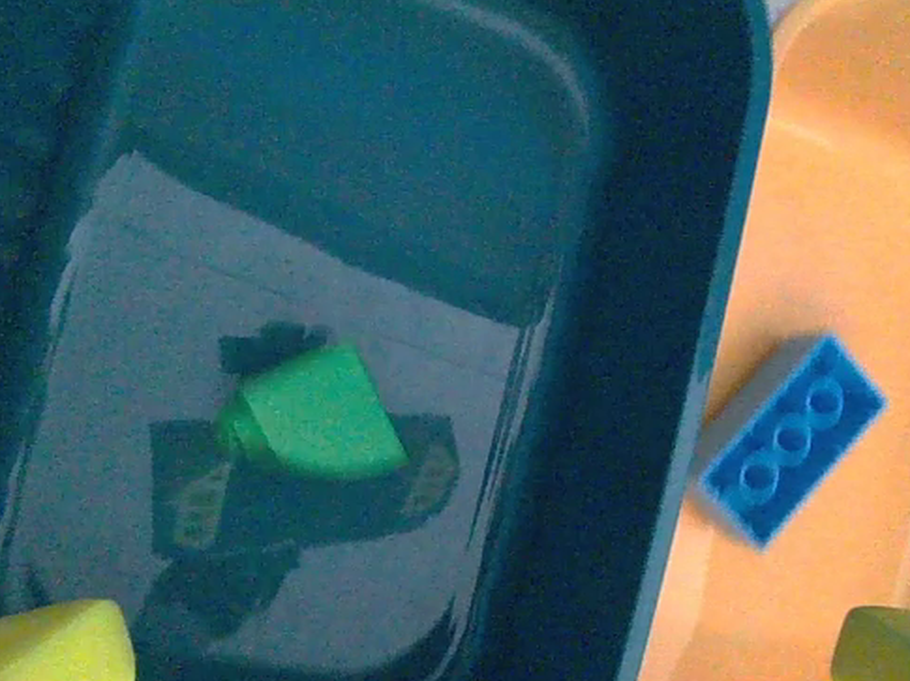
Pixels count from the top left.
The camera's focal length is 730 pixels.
Q: Which side of the frame, right or left, would you cut away to lose the blue lego at [792, 436] while keeping the green lego at [310, 417]?
A: Right
Q: Moving the center of a region of interest from the blue lego at [792, 436] over to the green lego at [310, 417], is the horizontal move to the left or right?
A: Left
